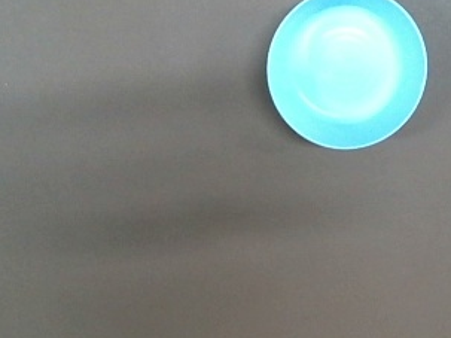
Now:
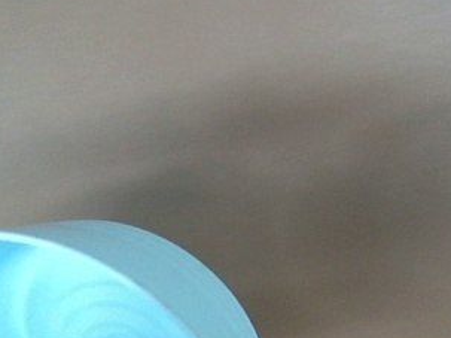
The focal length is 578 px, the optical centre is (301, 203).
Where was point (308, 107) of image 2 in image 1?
out of view
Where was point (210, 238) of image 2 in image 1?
[151, 60]
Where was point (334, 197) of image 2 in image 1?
[233, 40]
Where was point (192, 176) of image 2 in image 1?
[144, 16]
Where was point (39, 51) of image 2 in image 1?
out of view
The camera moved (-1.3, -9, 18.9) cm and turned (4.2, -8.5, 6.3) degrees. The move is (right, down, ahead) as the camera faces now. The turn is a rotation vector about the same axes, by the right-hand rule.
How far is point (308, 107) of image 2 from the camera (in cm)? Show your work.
In image 1: out of view, so can't triangulate
Depth ≈ 28.0 cm
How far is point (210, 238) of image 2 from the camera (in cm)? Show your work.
In image 1: (151, 60)
Lens distortion: small
Without the rotation = (151, 60) rotated by (-4.2, 8.5, -6.3) degrees = (229, 119)
Shift in y = 119 - 238 = -119 px
Pixels from centre = 119 - 203 = -84 px
Depth = (focal length · move down - pixels from centre · move ahead) / shift = (578 · (-9) - (-84) · 18.9) / (-119) = (-5202 - (-1587.6)) / (-119) = -3614.4 / (-119) = 30.4 cm
